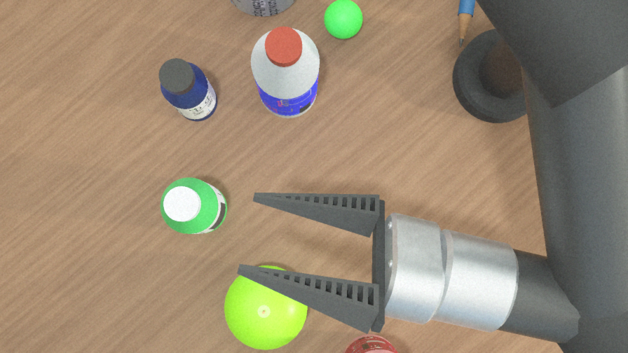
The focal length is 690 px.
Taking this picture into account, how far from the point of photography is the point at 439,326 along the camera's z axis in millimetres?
711

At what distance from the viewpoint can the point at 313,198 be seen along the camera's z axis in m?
0.476

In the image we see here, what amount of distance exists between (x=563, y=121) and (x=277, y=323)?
36.3 cm

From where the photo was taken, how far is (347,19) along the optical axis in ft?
2.282

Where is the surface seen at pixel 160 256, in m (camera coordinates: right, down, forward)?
(-0.157, 0.082, 0.712)

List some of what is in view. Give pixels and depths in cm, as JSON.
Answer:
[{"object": "bottle", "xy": [286, 71], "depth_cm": 57.6}, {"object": "ball", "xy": [343, 19], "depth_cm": 69.5}]

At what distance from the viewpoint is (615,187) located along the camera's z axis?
37.9 cm

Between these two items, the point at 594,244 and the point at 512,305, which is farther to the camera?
the point at 512,305

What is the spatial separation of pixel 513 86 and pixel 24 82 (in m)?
0.495

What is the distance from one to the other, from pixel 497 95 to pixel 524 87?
0.323 m

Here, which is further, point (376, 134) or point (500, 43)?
point (376, 134)

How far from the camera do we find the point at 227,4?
2.409ft

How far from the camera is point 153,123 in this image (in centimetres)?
72.3

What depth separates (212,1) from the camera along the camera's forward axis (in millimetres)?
734

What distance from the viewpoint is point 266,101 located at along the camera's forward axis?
0.672 metres

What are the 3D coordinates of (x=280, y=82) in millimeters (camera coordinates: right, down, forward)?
(-28, -80, 588)

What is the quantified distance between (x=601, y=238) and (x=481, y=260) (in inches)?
2.87

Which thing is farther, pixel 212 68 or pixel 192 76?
pixel 212 68
